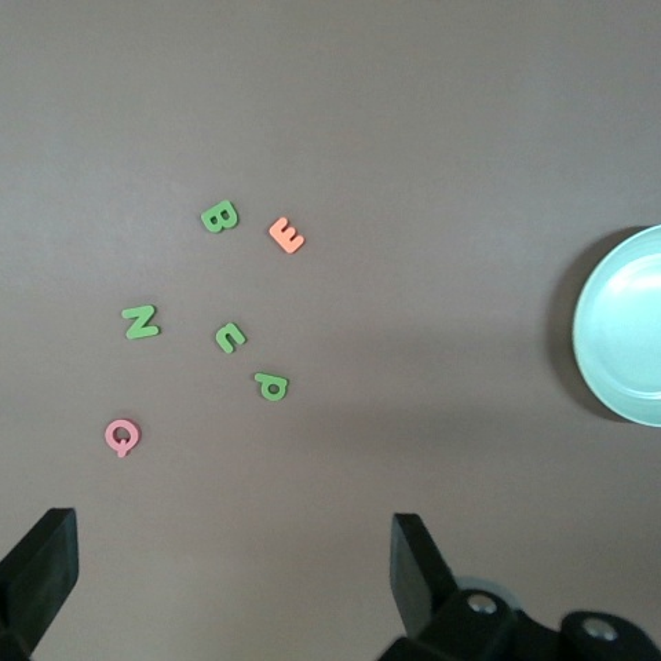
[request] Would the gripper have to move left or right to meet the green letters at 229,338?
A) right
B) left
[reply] B) left
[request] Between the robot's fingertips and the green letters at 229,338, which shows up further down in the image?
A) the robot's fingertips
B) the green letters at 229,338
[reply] A) the robot's fingertips
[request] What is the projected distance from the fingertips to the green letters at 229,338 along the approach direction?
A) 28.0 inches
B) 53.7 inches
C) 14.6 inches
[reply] C) 14.6 inches
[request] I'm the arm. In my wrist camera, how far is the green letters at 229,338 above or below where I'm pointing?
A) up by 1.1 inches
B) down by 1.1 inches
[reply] A) up by 1.1 inches
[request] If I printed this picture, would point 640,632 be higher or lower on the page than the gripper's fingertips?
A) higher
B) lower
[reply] B) lower
